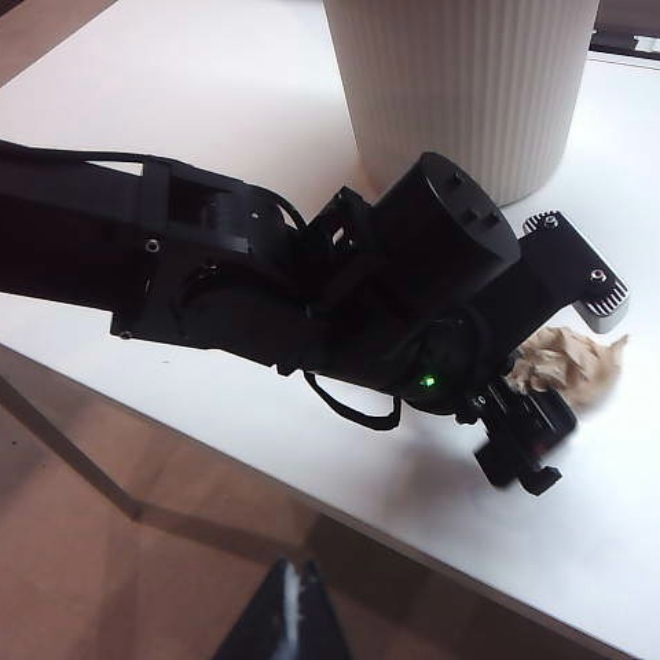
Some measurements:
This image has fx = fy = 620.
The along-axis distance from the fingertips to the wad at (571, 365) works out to 28.3 centimeters.
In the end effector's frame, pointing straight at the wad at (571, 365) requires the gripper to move down.
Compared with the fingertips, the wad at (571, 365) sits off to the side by 15.0 centimeters right.
